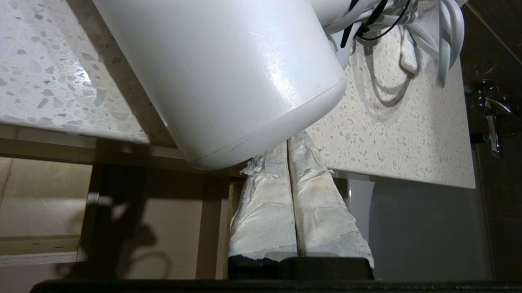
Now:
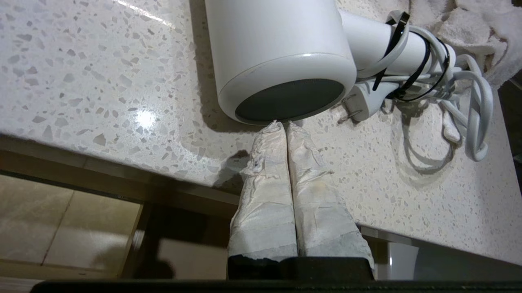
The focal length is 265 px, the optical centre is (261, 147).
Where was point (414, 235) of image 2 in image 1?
[369, 171]
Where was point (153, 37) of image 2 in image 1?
out of view
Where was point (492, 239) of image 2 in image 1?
[440, 167]
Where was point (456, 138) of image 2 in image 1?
[413, 67]
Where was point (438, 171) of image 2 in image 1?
[396, 103]
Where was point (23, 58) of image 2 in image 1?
out of view
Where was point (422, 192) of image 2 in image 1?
[378, 127]
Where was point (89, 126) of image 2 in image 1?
out of view
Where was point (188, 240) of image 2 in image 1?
[151, 196]
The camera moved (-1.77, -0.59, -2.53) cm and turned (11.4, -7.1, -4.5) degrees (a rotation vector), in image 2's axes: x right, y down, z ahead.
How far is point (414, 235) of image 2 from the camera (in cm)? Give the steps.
Match in image 1: (369, 171)
Lens distortion: small
Without the rotation = (369, 171) rotated by (-11.4, 7.1, 4.5) degrees = (411, 240)
Shift in y = 240 − 235 = 5 px, too small to triangulate
Depth ≈ 20.4 cm
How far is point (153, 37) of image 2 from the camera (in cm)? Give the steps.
Match in image 1: out of view, so can't triangulate
Depth ≈ 14.6 cm
